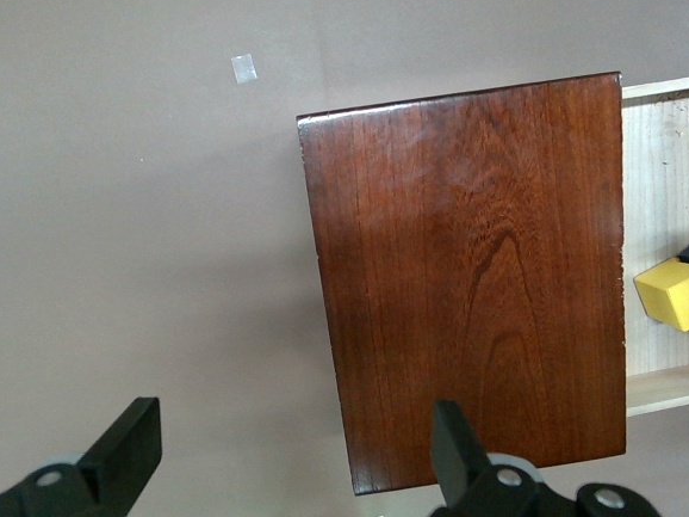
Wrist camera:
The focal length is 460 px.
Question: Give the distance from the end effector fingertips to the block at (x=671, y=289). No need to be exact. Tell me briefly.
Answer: The gap from the gripper tips to the block at (x=671, y=289) is around 45 cm.

